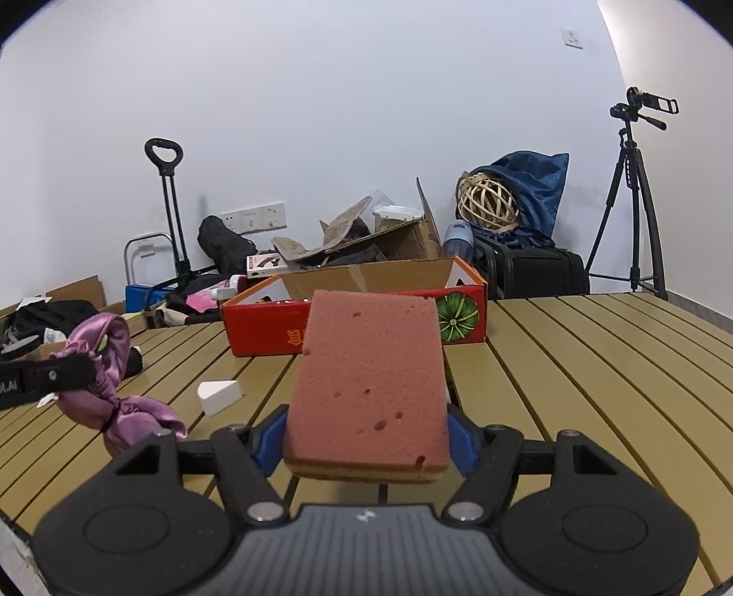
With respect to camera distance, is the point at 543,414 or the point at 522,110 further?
the point at 522,110

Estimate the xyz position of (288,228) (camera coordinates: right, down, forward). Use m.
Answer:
(-0.281, -0.362, 1.147)

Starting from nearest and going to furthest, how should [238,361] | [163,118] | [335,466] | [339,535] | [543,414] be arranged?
[339,535]
[335,466]
[543,414]
[238,361]
[163,118]

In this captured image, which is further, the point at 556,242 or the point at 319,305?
the point at 556,242

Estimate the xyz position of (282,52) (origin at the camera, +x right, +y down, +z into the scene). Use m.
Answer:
(-0.317, -1.029, 0.920)

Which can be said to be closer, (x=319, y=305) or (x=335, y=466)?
(x=335, y=466)

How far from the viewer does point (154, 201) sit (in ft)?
3.68

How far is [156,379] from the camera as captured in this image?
392 mm

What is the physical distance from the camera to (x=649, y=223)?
77.6cm

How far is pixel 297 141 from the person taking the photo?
104.0cm

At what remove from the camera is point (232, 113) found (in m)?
1.01

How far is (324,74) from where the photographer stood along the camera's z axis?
949mm

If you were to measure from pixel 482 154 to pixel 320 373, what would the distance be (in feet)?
3.75

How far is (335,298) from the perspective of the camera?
0.566 feet

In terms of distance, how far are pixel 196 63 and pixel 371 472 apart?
61.36 inches

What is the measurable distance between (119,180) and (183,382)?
1.32m

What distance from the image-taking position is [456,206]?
1.02 m

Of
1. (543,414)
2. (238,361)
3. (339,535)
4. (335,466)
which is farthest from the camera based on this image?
(238,361)

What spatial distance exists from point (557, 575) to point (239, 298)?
19.27 inches

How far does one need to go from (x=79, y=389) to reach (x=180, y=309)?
695mm

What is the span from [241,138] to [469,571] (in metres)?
1.33

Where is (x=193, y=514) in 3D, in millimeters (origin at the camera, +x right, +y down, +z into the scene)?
(-32, 34, 50)

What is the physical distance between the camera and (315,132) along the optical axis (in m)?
1.03
